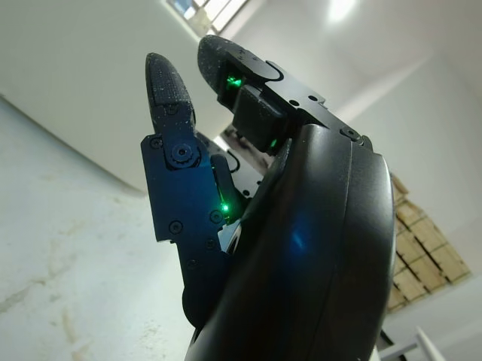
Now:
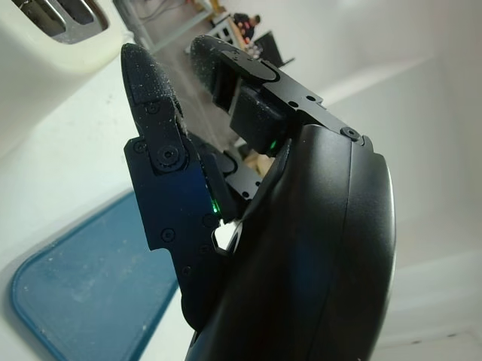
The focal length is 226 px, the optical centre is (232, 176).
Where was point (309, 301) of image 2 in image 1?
on the gripper
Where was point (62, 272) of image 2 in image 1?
hidden
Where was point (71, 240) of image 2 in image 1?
hidden
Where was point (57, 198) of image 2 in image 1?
hidden
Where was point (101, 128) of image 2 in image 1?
hidden
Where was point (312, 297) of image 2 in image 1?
on the gripper
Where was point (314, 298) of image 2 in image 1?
on the gripper
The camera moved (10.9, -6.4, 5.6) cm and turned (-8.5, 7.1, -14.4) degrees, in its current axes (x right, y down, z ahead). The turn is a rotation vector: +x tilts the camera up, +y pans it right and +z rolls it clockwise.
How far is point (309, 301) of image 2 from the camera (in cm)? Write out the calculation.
Same point in image 1: it moves with the camera, so can't triangulate
Depth by eye ≈ 5.2 cm
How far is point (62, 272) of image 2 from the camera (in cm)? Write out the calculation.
Same point in image 1: hidden, so can't triangulate
Depth by eye ≈ 23.8 cm
